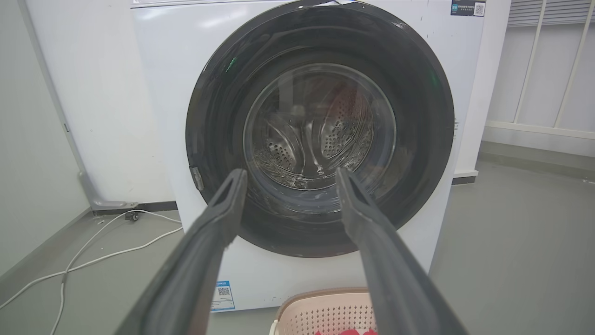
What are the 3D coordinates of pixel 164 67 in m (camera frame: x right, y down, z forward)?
(-0.221, -0.158, 0.382)

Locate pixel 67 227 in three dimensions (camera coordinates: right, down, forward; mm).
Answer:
(-977, 285, 935)

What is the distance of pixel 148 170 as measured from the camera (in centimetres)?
104.6

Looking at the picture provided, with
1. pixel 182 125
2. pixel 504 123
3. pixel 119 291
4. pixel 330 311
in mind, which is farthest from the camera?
pixel 504 123

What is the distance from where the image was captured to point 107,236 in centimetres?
97.6

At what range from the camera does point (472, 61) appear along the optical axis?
413 millimetres

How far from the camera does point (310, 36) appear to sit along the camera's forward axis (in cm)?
35.7

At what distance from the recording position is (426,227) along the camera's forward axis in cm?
55.2

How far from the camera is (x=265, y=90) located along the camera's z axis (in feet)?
1.356

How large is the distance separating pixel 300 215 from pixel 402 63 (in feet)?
1.159

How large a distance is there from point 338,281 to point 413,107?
0.463m

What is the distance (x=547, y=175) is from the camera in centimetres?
124.4

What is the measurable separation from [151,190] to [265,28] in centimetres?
104.3

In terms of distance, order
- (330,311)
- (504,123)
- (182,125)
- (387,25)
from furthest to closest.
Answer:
1. (504,123)
2. (330,311)
3. (182,125)
4. (387,25)

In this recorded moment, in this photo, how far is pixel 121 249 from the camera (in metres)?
0.898

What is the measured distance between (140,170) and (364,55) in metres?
1.084

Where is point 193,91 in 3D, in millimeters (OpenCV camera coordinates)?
(-169, -116, 377)

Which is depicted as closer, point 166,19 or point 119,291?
point 166,19

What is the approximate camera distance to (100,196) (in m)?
1.074

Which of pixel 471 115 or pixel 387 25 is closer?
pixel 387 25

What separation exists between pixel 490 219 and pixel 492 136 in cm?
102.6

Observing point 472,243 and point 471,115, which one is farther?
point 471,115

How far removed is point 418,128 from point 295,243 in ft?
1.123
